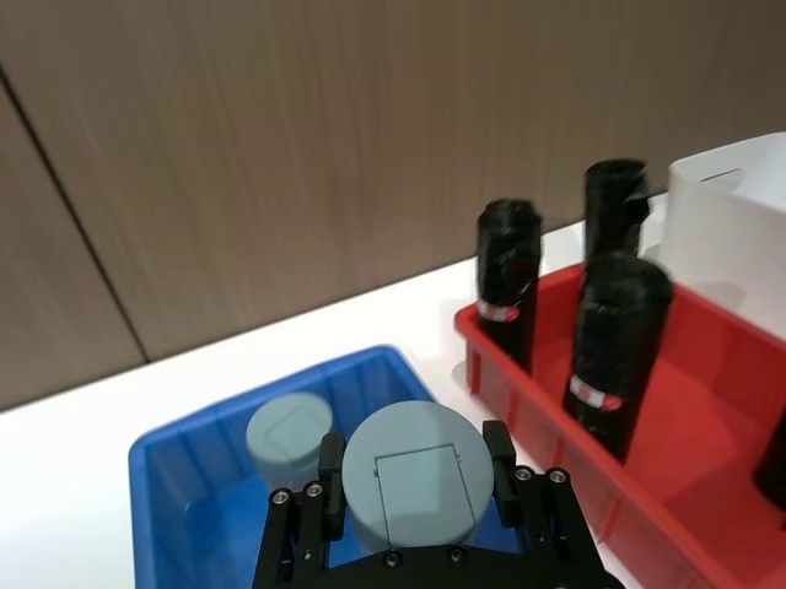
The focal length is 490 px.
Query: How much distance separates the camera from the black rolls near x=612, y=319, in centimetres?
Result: 22.9 cm
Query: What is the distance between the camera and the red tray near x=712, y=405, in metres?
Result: 0.363 m
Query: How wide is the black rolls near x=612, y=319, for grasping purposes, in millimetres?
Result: 38 mm
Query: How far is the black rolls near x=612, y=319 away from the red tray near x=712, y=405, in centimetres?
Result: 20.7 cm
